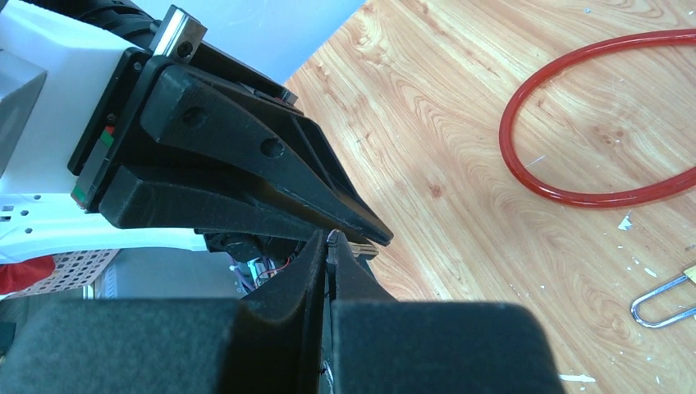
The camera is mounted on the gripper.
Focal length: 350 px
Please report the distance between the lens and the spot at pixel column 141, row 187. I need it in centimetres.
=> 11.4 cm
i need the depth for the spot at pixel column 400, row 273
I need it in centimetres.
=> 39.6 cm
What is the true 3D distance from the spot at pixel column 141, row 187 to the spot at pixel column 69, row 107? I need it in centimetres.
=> 3.2 cm
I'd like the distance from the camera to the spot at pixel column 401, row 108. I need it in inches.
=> 18.3 in
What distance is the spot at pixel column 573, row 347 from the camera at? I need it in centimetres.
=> 29.3 cm
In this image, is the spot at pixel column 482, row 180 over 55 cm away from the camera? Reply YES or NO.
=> NO
